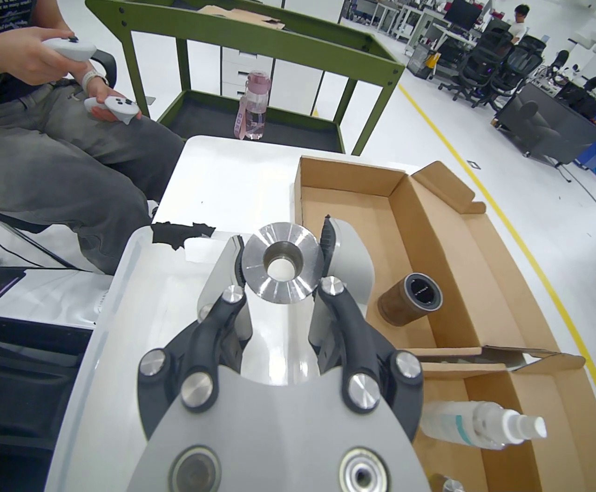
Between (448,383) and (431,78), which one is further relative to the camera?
(431,78)

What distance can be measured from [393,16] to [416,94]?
336.1 centimetres

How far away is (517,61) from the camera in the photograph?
2748 mm

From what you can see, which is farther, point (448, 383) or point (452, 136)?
point (452, 136)

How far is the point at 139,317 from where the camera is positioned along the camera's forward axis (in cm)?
27.3

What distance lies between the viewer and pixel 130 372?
0.789 ft

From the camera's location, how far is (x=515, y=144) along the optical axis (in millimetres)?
2773

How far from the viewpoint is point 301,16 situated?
0.694 meters

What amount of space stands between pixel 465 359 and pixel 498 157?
3.196m

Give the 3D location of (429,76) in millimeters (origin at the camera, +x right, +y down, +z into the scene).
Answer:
(2507, -2882, 3765)

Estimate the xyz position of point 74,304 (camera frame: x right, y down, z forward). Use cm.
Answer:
(-47.6, 15.0, 47.0)

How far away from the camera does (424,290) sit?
286mm

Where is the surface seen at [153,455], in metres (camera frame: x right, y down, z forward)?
(-0.030, 0.048, 0.045)

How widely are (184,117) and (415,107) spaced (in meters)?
2.913

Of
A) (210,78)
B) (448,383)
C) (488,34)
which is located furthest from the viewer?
(488,34)

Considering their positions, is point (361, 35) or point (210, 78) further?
point (210, 78)

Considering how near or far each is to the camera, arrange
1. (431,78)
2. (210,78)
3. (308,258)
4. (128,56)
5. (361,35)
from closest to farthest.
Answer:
(308,258), (128,56), (361,35), (210,78), (431,78)

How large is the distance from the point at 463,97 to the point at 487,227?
4690 mm

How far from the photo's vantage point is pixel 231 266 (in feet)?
0.340

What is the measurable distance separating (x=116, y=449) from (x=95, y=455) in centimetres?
2.1

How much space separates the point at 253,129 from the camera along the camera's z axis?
84.0 centimetres

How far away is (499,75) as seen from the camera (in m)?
3.038

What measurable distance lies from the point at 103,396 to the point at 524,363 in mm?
476
